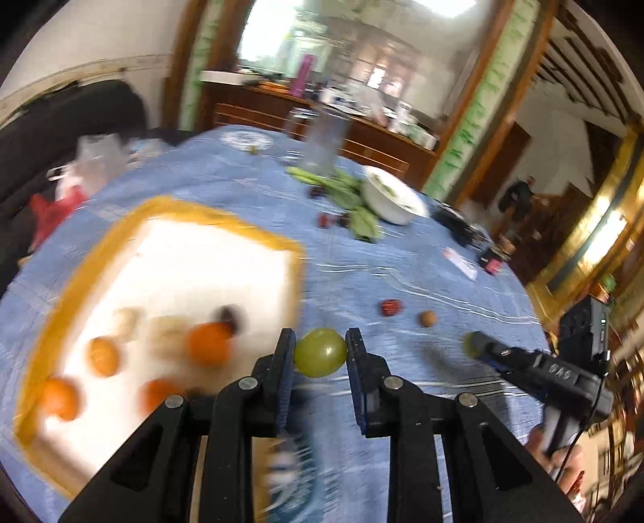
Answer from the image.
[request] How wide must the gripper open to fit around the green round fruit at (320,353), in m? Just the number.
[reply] 0.028
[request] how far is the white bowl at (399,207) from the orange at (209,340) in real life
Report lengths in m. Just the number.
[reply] 0.361
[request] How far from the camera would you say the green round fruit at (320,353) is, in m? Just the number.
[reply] 0.121
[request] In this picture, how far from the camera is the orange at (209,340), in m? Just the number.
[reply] 0.167
